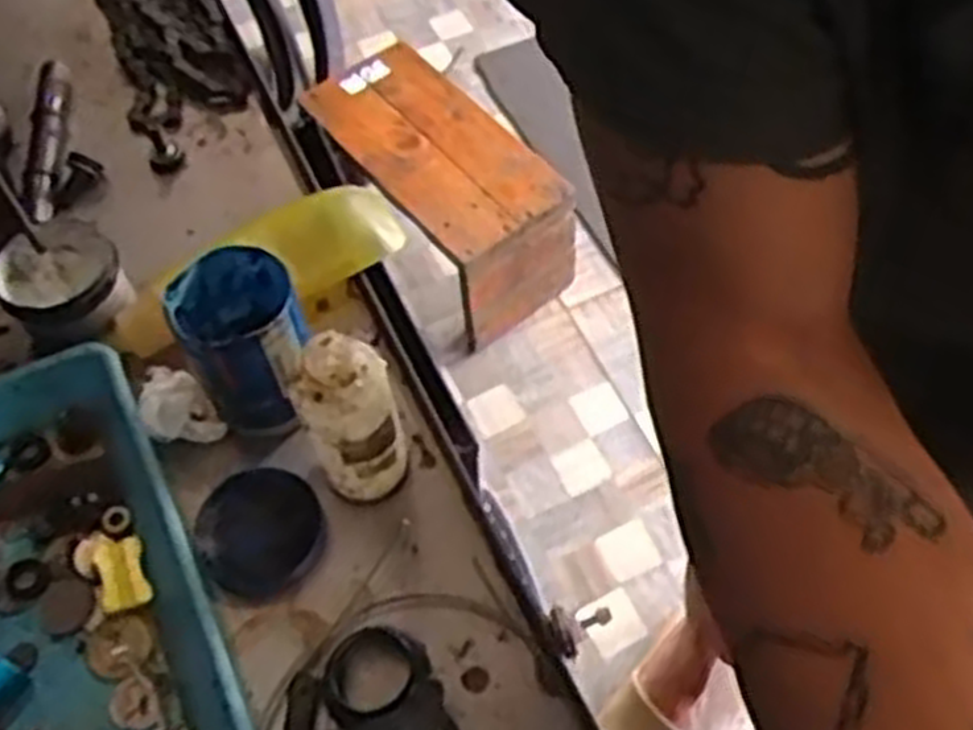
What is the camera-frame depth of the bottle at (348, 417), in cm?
46.0
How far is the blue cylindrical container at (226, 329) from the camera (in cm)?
48.9
